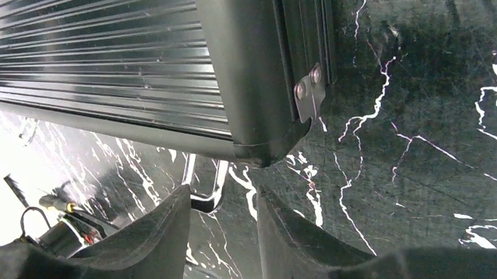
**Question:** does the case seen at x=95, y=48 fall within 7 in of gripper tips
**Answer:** yes

